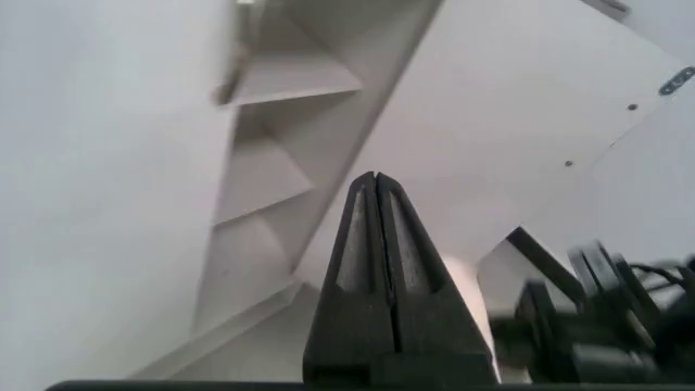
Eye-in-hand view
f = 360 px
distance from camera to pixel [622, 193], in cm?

105 centimetres

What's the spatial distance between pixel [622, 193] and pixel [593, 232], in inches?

6 inches

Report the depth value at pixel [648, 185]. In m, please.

1.01 metres

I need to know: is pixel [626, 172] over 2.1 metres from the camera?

nope

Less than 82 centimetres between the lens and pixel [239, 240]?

yep

